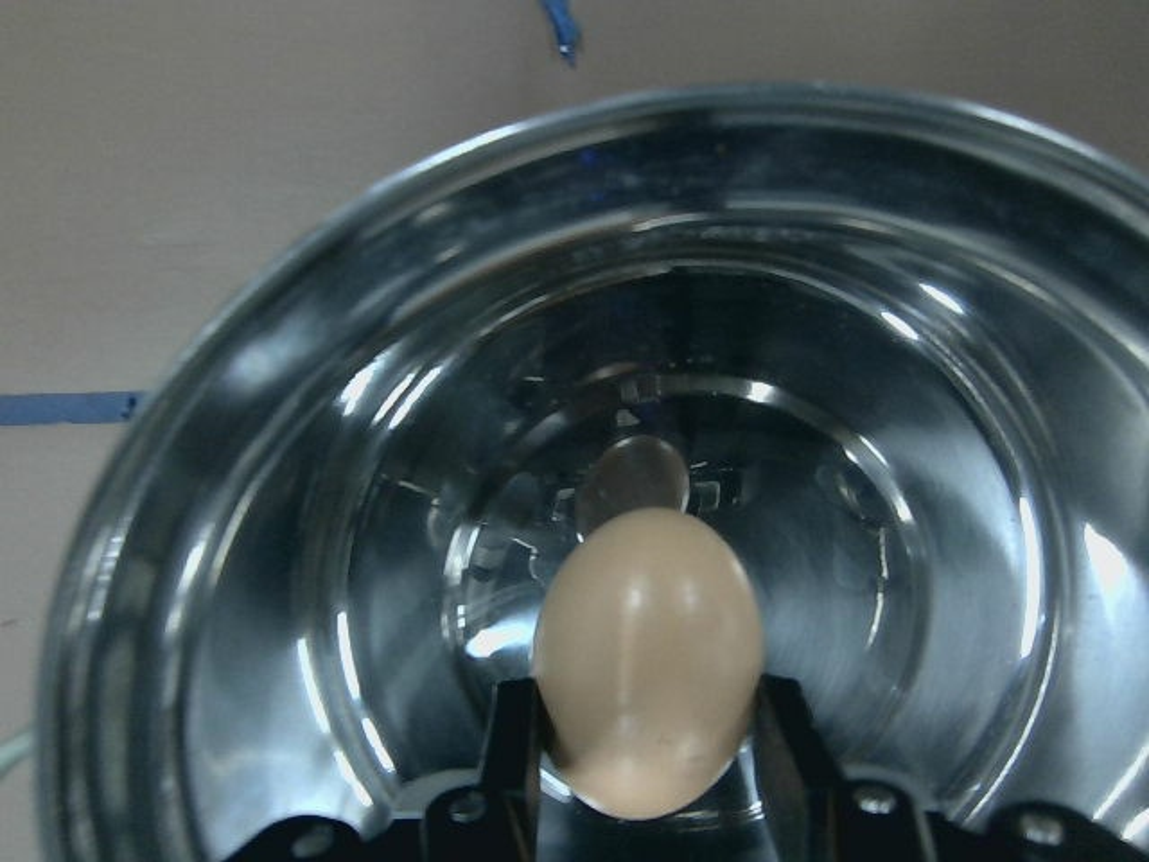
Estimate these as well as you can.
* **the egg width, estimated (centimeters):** 4.1
